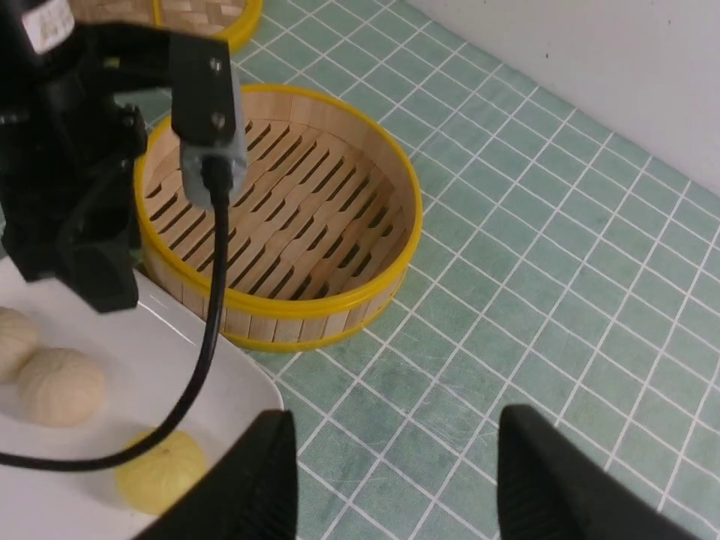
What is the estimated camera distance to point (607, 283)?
0.63 meters

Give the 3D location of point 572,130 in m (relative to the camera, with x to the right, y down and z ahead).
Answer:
(0.232, -0.152, 0.745)

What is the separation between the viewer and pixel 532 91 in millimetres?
769

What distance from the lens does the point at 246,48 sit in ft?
2.34

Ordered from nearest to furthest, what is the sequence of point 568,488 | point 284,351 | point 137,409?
1. point 568,488
2. point 137,409
3. point 284,351

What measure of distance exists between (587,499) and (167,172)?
1.736 feet

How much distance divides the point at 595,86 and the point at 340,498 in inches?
20.40

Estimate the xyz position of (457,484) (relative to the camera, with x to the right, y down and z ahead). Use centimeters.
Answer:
(7.1, 15.7, 49.5)

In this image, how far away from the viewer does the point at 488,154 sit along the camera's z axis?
69.8 centimetres

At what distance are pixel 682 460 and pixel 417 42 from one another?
0.51 metres

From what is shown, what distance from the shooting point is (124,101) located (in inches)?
25.24

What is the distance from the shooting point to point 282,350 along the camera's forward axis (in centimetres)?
52.2

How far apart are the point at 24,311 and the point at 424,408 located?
303 mm

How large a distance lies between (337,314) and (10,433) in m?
0.23

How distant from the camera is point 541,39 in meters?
0.74

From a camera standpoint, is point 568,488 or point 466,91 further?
point 466,91

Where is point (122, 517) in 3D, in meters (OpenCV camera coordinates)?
(-0.151, 0.157, 0.434)

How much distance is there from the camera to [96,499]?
43.7 cm

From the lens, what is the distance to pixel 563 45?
72.7 centimetres

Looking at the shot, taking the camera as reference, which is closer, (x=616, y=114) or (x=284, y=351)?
(x=284, y=351)

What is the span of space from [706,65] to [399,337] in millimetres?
401

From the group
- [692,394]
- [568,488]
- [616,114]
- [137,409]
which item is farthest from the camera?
[616,114]

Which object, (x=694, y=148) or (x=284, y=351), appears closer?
(x=284, y=351)
